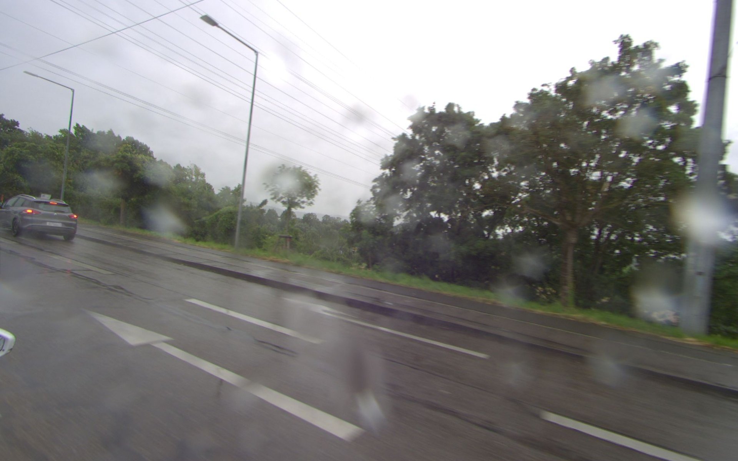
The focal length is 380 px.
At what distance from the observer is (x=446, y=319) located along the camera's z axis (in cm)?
788

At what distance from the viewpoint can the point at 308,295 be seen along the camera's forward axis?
954 cm

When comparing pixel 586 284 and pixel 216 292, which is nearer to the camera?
pixel 216 292

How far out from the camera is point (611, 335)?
8.28 m

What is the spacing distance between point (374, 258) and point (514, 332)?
9808 mm

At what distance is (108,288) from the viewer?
7117mm

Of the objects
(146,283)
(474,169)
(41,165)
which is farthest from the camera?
(41,165)

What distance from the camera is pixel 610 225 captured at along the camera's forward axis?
12.8 meters

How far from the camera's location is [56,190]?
95.1 feet

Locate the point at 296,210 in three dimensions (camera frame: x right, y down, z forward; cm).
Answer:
(-317, -124, 1627)

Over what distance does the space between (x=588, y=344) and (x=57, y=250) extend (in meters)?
16.2

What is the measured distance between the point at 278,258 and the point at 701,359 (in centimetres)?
1246

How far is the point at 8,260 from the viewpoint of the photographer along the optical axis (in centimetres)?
865

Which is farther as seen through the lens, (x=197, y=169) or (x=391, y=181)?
(x=197, y=169)

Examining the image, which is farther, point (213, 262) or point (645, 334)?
point (213, 262)

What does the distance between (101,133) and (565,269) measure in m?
71.5

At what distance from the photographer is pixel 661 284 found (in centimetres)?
1197

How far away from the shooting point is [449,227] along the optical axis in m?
20.4

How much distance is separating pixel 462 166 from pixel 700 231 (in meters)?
7.50

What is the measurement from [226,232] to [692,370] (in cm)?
2170

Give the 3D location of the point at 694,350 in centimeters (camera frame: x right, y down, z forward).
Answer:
(652, 213, 764)

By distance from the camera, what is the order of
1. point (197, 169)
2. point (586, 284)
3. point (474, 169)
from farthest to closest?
point (197, 169), point (586, 284), point (474, 169)

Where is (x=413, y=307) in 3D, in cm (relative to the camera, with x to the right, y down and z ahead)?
(98, 147, 865)
